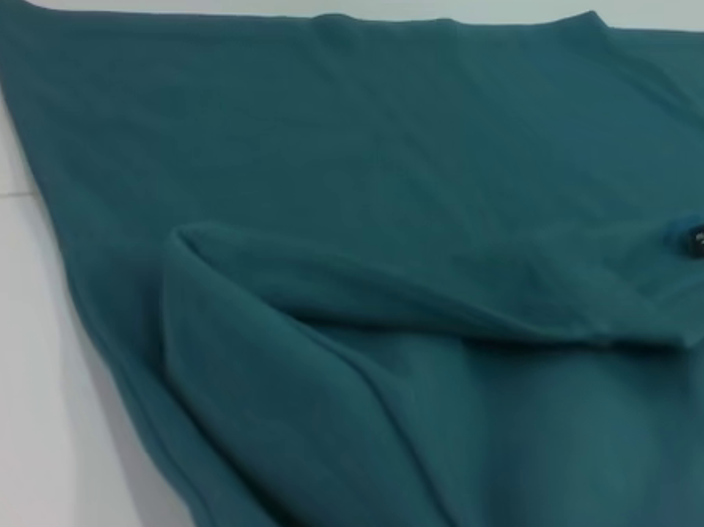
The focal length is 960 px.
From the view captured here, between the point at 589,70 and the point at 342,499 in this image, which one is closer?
the point at 342,499

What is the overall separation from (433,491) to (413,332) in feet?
0.26

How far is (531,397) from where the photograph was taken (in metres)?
0.32

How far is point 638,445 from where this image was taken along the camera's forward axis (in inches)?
12.28

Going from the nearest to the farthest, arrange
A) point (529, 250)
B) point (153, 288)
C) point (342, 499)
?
point (342, 499) < point (153, 288) < point (529, 250)

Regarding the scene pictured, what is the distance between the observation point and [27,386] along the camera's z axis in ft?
0.93

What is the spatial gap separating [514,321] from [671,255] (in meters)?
0.11

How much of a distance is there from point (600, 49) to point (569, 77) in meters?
0.07

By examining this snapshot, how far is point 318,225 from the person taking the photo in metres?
0.38

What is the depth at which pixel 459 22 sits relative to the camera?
23.53 inches

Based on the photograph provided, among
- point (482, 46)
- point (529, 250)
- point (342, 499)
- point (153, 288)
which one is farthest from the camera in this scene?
point (482, 46)

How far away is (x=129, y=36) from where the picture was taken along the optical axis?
48.0 centimetres

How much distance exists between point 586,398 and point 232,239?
135 millimetres

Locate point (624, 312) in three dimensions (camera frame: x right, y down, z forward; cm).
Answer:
(10.5, 1.9, 37.1)

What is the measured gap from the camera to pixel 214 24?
515 mm

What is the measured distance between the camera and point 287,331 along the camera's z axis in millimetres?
298

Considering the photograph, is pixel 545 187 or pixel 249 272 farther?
pixel 545 187

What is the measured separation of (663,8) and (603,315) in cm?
43.5

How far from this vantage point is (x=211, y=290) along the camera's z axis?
30.8 centimetres

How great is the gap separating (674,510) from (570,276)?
0.370ft

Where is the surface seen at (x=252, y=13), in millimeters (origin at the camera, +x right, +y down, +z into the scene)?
(-56, -143, 543)

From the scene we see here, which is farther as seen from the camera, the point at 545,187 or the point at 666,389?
the point at 545,187

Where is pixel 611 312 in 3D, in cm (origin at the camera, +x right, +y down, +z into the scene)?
(9.9, 1.9, 36.8)
